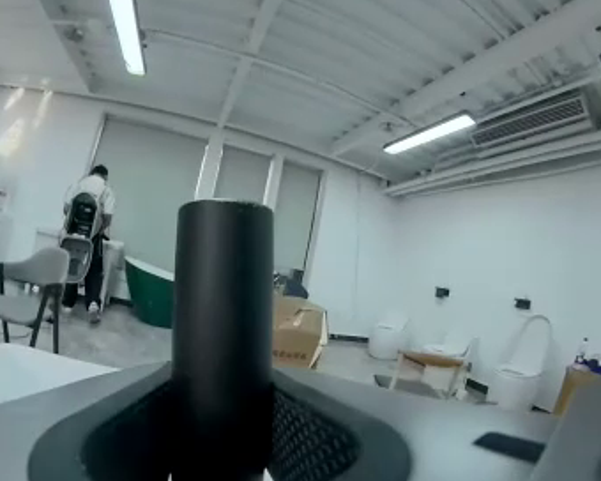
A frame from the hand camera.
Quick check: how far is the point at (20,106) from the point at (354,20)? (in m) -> Around 4.22m.
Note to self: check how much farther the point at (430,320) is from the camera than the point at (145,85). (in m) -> 1.13m farther.
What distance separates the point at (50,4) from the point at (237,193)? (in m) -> They're about 3.14m apart.
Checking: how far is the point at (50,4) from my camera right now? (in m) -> It's 1.11m away.
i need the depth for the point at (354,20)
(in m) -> Looks like 1.81m.
